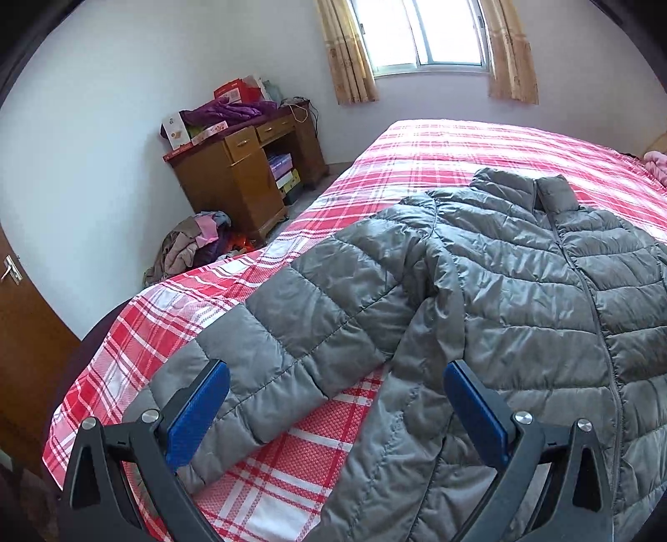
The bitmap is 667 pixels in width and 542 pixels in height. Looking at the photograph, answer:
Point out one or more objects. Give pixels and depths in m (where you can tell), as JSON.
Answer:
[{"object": "brown door", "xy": [25, 334]}, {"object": "red plaid bed", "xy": [438, 146], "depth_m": 0.635}, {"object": "grey quilted puffer jacket", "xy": [521, 267], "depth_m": 0.211}, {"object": "wooden desk", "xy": [246, 175], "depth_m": 1.346}]

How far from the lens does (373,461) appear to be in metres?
0.131

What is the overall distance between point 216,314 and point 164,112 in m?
1.841

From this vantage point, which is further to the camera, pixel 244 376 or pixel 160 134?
pixel 160 134

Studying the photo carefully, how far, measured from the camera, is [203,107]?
115.0 cm

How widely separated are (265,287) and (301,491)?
0.211 metres

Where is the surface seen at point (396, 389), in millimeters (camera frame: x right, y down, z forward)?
(45, 74, 173)

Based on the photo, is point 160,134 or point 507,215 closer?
point 507,215

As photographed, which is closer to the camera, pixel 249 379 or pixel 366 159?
pixel 249 379

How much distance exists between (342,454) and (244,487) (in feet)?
0.290

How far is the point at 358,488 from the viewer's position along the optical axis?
119 mm

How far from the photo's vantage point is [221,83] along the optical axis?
149.8cm

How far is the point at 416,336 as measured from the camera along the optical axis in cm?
19.5

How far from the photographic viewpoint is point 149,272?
4.258 feet

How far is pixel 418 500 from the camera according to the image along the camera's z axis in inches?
4.15

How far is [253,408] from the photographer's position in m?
0.180

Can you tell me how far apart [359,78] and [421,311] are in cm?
204.4

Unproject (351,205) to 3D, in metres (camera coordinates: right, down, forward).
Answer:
(0.028, -0.147, 0.442)
